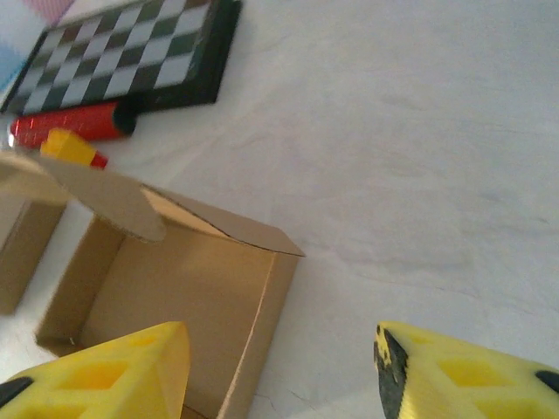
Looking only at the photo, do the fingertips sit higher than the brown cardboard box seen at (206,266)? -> No.
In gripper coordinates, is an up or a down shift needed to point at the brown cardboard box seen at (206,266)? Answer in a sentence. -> To aim directly at the brown cardboard box seen at (206,266), the end effector must shift, in its own frame, down.
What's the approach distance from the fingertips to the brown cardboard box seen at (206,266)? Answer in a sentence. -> Measured along the approach axis, the fingertips are short of the brown cardboard box seen at (206,266) by 18.8 centimetres.
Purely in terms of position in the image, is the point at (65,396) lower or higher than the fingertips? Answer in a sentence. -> The point at (65,396) is lower in the image.
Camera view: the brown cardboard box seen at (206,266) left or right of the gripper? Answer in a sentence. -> The brown cardboard box seen at (206,266) lies to the gripper's left.
